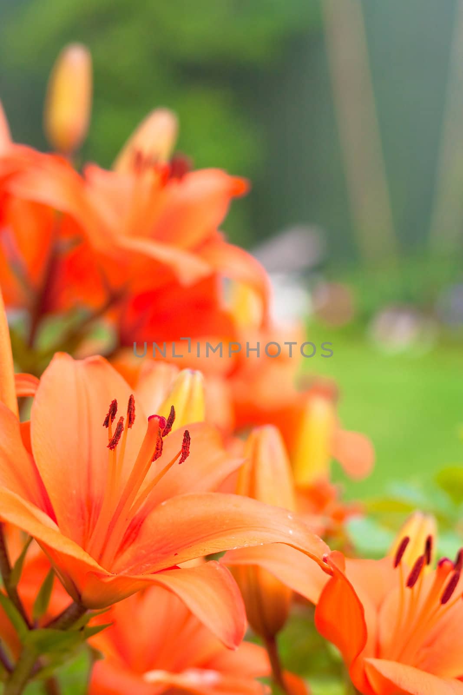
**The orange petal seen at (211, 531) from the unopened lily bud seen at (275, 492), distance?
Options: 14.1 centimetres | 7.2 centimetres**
7.2 centimetres

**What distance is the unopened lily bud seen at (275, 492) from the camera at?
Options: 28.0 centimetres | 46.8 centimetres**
46.8 centimetres

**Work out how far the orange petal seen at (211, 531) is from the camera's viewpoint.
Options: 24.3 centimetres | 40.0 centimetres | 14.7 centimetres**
40.0 centimetres

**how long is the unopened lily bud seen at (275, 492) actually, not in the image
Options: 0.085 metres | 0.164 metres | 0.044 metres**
0.085 metres

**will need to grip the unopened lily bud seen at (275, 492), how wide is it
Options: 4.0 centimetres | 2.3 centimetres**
2.3 centimetres

